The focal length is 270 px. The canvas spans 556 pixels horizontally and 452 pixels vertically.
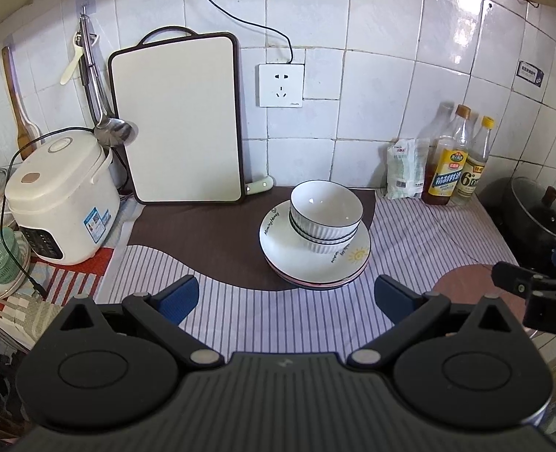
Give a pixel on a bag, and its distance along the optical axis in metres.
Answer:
[406, 170], 0.590 metres

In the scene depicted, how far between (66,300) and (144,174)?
1.074 feet

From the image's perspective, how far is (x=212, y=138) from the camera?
51.9 cm

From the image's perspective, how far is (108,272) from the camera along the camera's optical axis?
0.482m

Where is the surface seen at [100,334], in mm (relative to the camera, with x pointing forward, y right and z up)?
(63, -51, -31)

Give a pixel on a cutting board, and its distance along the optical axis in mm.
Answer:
[177,119], 487 mm

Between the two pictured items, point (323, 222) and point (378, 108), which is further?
point (378, 108)

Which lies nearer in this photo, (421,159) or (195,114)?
(195,114)

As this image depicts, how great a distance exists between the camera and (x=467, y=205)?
64.5 centimetres

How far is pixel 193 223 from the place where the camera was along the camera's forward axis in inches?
22.76

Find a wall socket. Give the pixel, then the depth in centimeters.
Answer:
[280, 85], 48.5 centimeters

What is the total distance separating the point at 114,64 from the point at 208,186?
0.340m

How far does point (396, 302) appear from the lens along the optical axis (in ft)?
0.372

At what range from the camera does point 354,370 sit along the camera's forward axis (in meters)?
0.058

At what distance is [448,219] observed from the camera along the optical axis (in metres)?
0.610

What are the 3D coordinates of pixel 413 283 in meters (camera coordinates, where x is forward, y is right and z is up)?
(0.490, 0.266, -0.116)

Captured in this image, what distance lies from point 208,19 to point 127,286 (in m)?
0.521

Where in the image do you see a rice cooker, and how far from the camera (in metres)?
(60, 203), 0.380 metres

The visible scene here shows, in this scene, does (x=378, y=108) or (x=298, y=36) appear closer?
(x=298, y=36)

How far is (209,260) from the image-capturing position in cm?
51.9

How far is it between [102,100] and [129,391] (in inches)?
23.96
